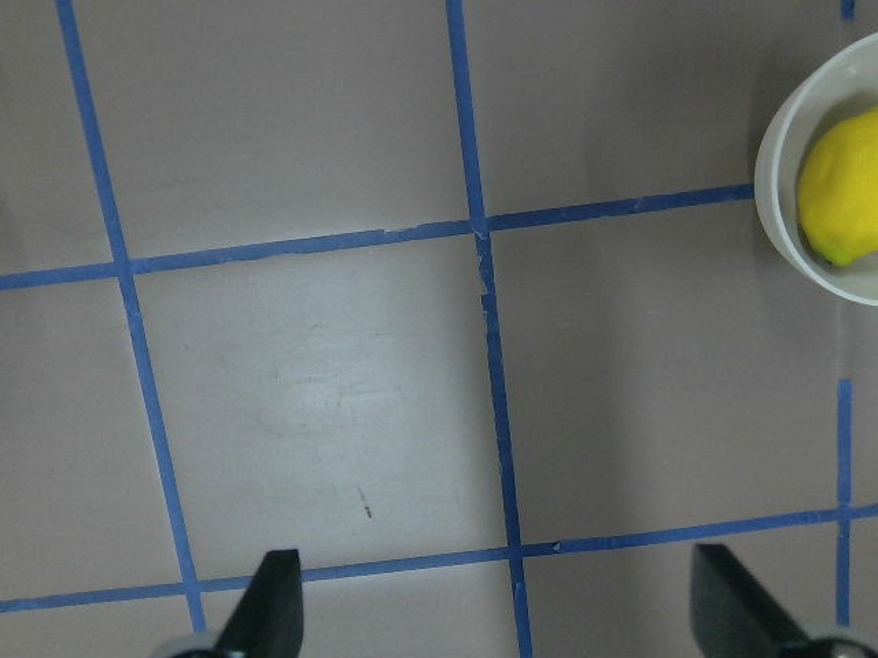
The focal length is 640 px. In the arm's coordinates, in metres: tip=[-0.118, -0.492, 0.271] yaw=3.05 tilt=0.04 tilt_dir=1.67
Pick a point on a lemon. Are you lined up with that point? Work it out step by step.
Lemon: at (840, 172)
Spot straight below the gripper: (460, 352)
Gap right in the image ~ 0.219 m
Gap up in the image ~ 0.112 m
Image right, in the arm's axes = (cos(yaw), sin(yaw)) = (cos(3.05), sin(3.05)) = (-0.996, 0.091)
Image up, in the arm's axes = (-sin(yaw), cos(yaw)) = (-0.091, -0.996)
Move = gap right * image right + gap up * image up = 0.219 * (-0.996, 0.091) + 0.112 * (-0.091, -0.996) = (-0.228, -0.092) m
Goal = tip + move = (-0.118, -0.492) + (-0.228, -0.092) = (-0.346, -0.584) m
Length of the move = sqrt((-0.228)**2 + (-0.092)**2) = 0.246 m
Lined up (within 0.02 m)? 0.246 >= 0.02, so no
